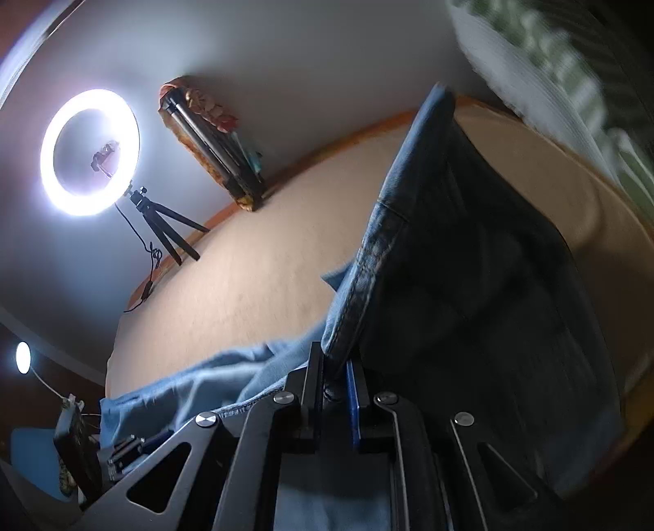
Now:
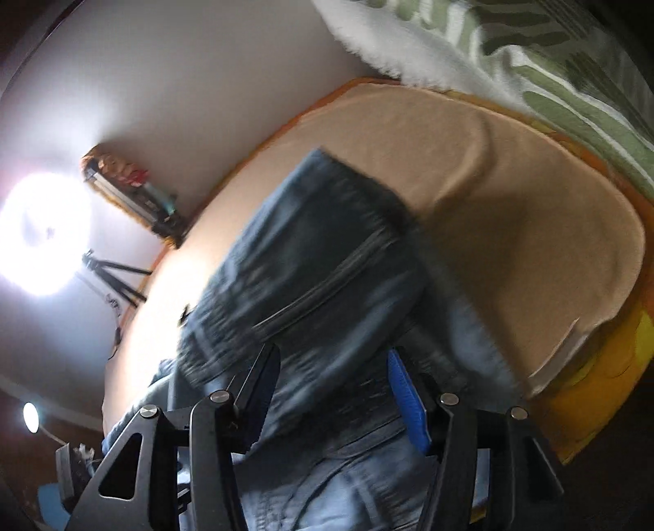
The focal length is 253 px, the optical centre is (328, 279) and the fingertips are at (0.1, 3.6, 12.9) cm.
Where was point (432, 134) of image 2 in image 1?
[558, 184]
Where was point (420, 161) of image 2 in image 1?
[555, 205]
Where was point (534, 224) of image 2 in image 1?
[633, 281]
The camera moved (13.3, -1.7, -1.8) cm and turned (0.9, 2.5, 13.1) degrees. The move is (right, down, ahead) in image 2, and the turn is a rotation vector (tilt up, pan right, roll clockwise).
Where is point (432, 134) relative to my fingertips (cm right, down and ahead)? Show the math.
Same point in image 1: (558, 184)
Lens distortion: too large to triangulate
Estimated depth ~ 23.8 cm
Right of the camera ~ 11.8 cm
Down from the camera ~ -16.6 cm
Offset = (right, down, depth) - fingertips = (11.8, -16.6, 23.8) - (0.1, 3.6, 12.9) = (11.7, -20.2, 10.9) cm
Between the fingers? no
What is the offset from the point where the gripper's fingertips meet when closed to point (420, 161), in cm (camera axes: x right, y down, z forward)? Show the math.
Same point in image 1: (555, 205)
Lens distortion: too large to triangulate
Estimated depth ~ 23.1 cm
Right of the camera ~ 9.5 cm
Down from the camera ~ -12.3 cm
Offset = (right, down, depth) - fingertips = (9.5, -12.3, 23.1) - (0.1, 3.6, 12.9) = (9.4, -15.9, 10.2) cm
Between the fingers? no
